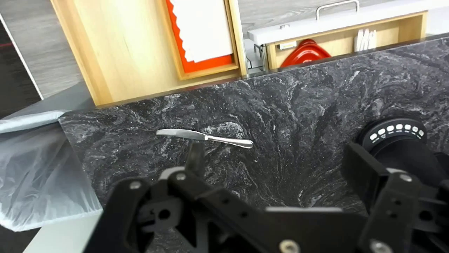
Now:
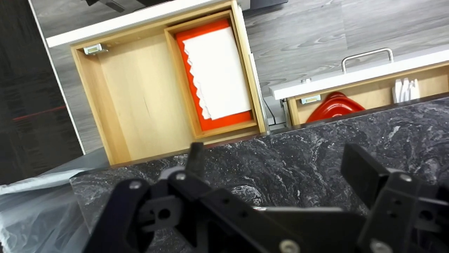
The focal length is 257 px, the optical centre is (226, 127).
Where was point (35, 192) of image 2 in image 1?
[2, 135]
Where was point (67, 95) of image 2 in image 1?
[12, 30]
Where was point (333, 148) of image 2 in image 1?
[305, 89]
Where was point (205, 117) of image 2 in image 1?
[188, 60]
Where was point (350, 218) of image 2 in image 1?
on the gripper
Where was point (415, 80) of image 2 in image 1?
[374, 31]
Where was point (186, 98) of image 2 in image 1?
[169, 39]
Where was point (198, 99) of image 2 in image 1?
[181, 41]
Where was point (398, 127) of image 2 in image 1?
[358, 72]
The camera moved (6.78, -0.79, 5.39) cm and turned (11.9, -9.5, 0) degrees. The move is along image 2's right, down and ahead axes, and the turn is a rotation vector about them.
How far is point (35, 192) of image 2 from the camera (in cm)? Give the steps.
In image 1: (2, 135)
Lens distortion: small
Corrected for the turn = (2, 135) rotated by (-11.9, 9.5, 0) degrees = (64, 185)
Shift in x = 64 − 35 = 29 px
Pixels from centre = 64 − 226 = -162 px
Depth = (focal length × move right − pixels from centre × move ahead) ÷ shift = (257 × 6.78 − (-162) × 5.39) ÷ 29 = (1742.46 − (-873.18)) ÷ 29 = 2615.64 ÷ 29 = 90.2 cm
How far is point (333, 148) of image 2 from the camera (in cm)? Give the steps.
In image 1: (305, 89)
Lens distortion: small
Corrected for the turn = (305, 89) rotated by (-11.9, 9.5, 0) degrees = (354, 142)
Shift in x = 354 − 333 = 21 px
Pixels from centre = 354 − 226 = 128 px
Depth = (focal length × move right − pixels from centre × move ahead) ÷ shift = (257 × 6.78 − 128 × 5.39) ÷ 21 = (1742.46 − 689.92) ÷ 21 = 1052.54 ÷ 21 = 50.1 cm
